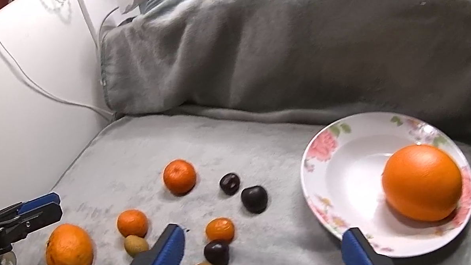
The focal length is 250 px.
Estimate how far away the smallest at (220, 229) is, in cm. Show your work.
True size ≈ 2.8 cm
Endpoints: (205, 228), (235, 231)
Apparent size = √((235 - 205)² + (231 - 228)²) = 30 px
Distance = focal length × true size / apparent size = 250 × 2.8 / 30 = 23.3 cm
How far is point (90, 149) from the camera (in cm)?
42.8
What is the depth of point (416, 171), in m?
0.16
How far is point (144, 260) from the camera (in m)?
0.08
